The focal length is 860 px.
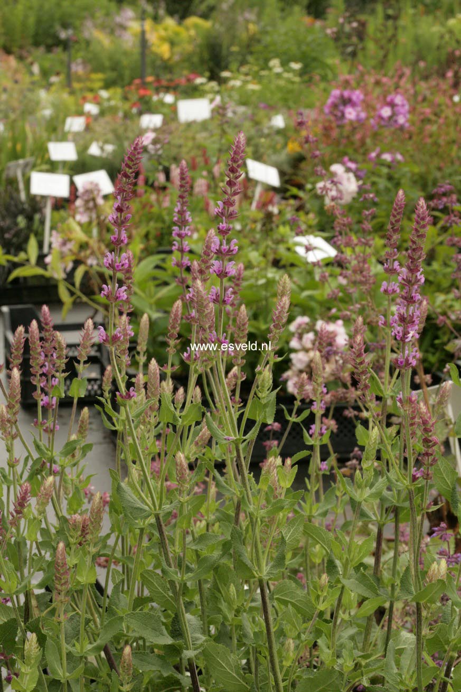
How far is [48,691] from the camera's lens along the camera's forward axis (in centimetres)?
154

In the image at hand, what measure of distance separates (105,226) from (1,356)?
965mm

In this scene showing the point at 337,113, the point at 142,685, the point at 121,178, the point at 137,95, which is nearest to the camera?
the point at 121,178

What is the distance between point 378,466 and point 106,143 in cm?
642

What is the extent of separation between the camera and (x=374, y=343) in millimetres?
2543

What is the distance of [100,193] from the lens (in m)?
4.93

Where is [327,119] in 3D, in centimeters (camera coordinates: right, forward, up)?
(74, 663, 174)

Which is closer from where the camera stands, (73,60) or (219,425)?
(219,425)

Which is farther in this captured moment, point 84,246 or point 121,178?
point 84,246

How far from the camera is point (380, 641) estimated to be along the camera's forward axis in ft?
5.66

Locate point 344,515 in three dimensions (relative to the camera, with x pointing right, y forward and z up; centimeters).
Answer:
(28, 212, -41)

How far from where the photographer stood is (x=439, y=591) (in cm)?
130

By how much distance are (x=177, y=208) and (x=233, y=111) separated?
5562mm

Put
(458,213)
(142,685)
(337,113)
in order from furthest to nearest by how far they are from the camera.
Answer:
1. (337,113)
2. (458,213)
3. (142,685)

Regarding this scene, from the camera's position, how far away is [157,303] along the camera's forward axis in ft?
13.3

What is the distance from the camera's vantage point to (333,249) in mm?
3488

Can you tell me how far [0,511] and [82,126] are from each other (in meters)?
6.36

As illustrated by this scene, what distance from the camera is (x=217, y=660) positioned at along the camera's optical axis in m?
1.40

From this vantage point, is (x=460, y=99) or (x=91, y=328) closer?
(x=91, y=328)

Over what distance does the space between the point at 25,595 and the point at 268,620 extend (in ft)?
1.69

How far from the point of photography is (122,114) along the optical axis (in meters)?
9.82

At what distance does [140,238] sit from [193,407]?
4.02m

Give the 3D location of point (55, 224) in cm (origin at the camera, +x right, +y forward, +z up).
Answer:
(-125, 620, 87)
